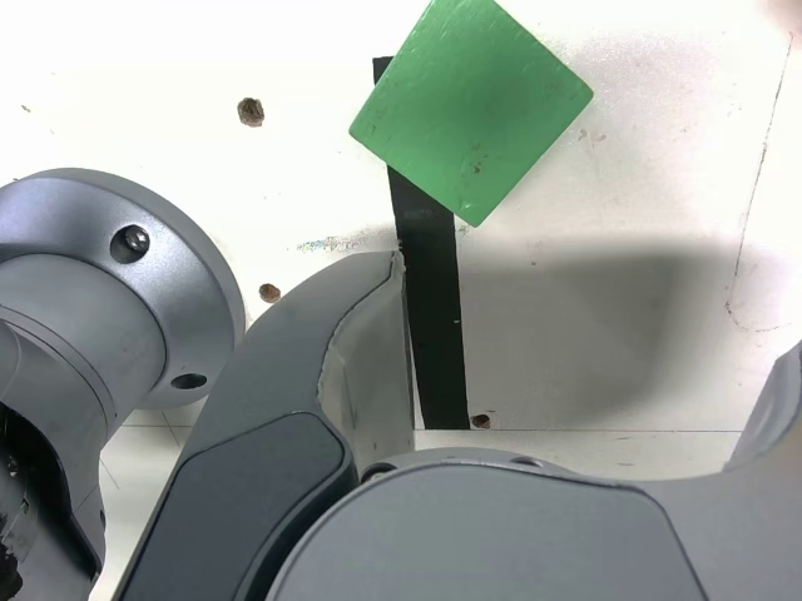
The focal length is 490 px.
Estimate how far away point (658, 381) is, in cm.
18.9
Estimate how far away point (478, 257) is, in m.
0.171
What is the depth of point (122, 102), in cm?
15.6
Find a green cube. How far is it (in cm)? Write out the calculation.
Position in the image: (474, 99)
Opposite edges: (402, 174), (527, 33)
Span in the image = sqrt((527 - 402)**2 + (174 - 33)**2) = 188 px
True span ~ 4.0 cm
Depth = focal length * true span / span in the image = 490 * 4.0 / 188 = 10.4 cm
